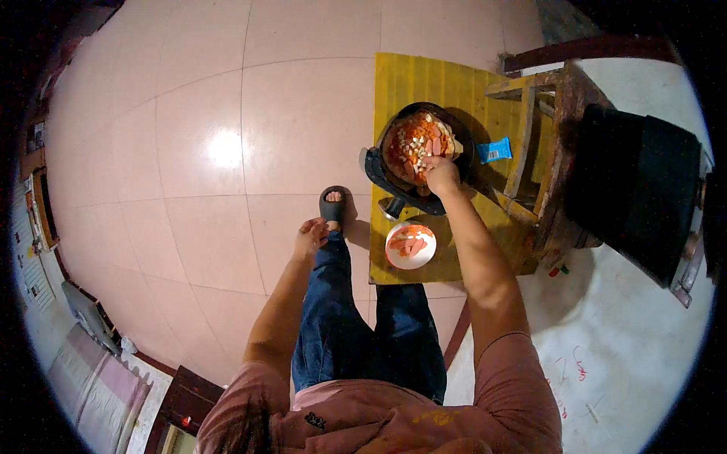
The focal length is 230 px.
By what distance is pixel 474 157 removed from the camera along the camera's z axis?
1.773 feet

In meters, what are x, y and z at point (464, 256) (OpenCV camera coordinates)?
(0.159, 0.048, 0.350)

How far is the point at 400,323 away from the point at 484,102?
0.640 m

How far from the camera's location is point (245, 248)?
3.452ft

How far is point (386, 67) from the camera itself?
0.450 m

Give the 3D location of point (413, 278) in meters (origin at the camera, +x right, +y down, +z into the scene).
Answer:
(0.151, 0.165, 0.719)

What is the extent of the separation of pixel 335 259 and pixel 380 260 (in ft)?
0.570

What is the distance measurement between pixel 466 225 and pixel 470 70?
1.389ft

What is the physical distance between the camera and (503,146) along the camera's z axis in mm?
522

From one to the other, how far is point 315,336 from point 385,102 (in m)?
0.578

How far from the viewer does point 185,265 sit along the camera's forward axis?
3.484ft

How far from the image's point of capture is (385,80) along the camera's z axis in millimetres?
464

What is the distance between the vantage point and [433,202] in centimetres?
50.5

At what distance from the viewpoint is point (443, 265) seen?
72.1cm

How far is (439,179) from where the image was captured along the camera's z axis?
40.3cm

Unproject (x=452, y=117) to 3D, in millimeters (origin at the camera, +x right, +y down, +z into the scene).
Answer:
(206, -260, 486)
